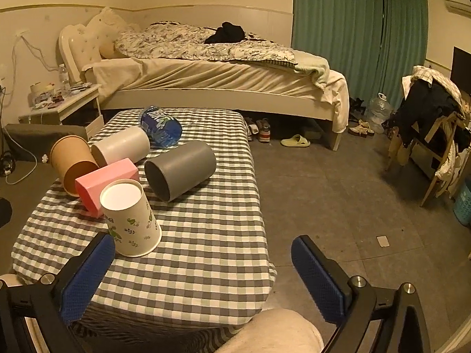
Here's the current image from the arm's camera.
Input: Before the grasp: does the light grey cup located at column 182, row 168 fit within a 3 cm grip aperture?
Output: No
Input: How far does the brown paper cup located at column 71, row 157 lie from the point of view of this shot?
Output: 30.0 cm
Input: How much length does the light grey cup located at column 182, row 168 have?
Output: 11.7 cm
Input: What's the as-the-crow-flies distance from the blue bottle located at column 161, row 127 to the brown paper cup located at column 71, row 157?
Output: 19.1 cm
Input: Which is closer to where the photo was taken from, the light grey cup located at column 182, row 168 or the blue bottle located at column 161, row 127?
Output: The light grey cup
